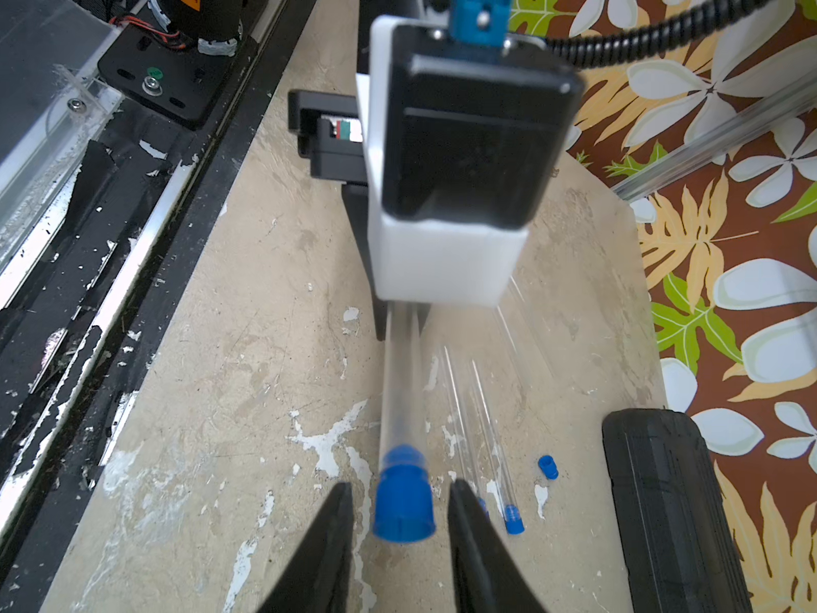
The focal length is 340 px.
**In the tool frame, what's the up/down move from the current aim to the black case at column 679, row 547?**
290 millimetres down

**In the tool frame, what's the up/down move from the current aim to the blue stopper at column 403, row 496?**
4 millimetres up

**Determine the left-right offset of the test tube at column 495, row 452 from the fingertips.**
96 millimetres right

